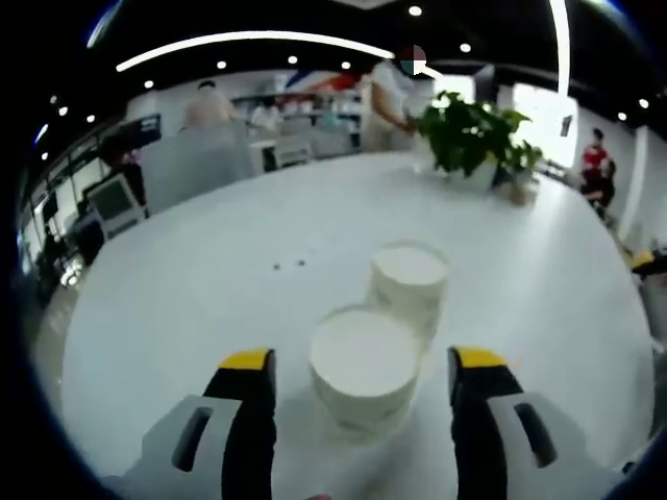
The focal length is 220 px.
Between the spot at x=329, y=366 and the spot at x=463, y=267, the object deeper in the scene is the spot at x=463, y=267.
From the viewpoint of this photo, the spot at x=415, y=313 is 14.0 cm away.
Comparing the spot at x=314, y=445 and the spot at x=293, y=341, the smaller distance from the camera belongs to the spot at x=314, y=445.
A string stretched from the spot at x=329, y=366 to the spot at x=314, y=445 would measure 8.9 cm.
